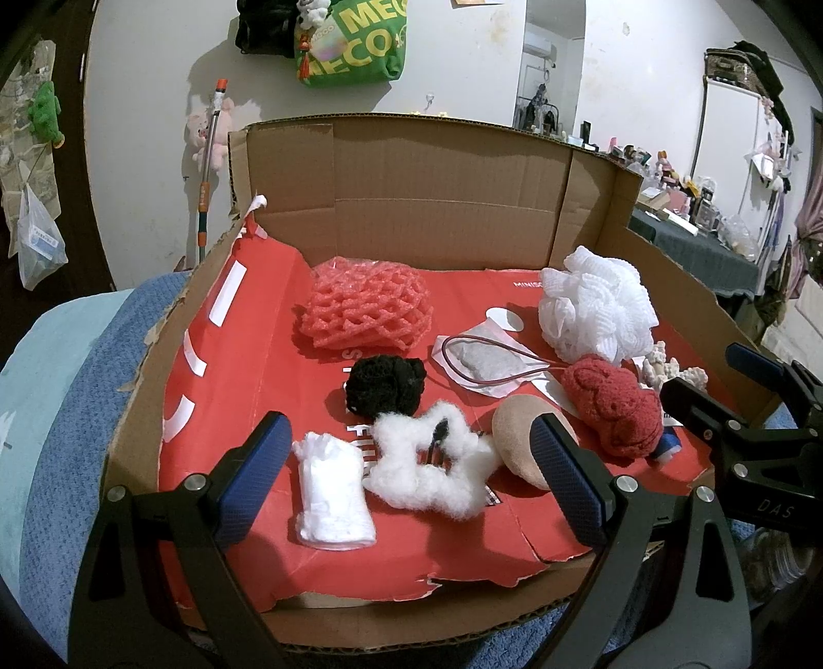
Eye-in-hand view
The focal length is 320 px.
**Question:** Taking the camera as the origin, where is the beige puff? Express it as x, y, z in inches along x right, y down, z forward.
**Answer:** (2.0, 1.6, 5.5)

